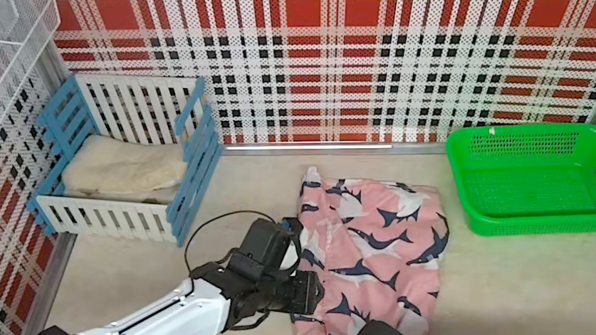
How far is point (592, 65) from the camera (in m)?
1.10
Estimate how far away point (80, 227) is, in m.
1.06
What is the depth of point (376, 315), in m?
0.95
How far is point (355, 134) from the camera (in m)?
1.28
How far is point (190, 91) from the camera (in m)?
1.09
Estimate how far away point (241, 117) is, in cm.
124.3
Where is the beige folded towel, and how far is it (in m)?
(100, 165), 1.140 m
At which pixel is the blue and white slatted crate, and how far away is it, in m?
(126, 153), 1.175 m
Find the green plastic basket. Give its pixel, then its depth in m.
(540, 180), 1.195 m
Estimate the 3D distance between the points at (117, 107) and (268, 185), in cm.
37.7
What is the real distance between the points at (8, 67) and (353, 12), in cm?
60.4
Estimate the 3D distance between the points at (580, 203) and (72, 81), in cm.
112.8
